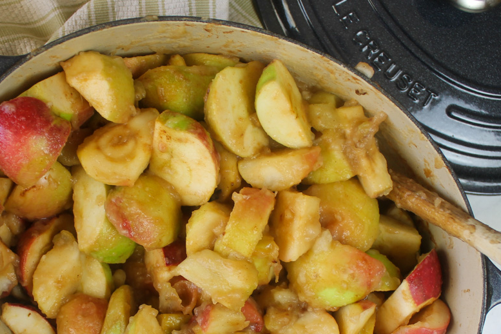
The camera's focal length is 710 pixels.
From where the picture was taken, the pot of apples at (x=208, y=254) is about 0.395 m away.
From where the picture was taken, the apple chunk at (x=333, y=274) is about 0.402 m away.
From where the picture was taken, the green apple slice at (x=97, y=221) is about 0.403 m away.
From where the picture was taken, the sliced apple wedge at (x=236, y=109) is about 0.401 m away.
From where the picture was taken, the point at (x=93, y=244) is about 0.407 m away.
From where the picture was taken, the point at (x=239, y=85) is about 0.403 m away.
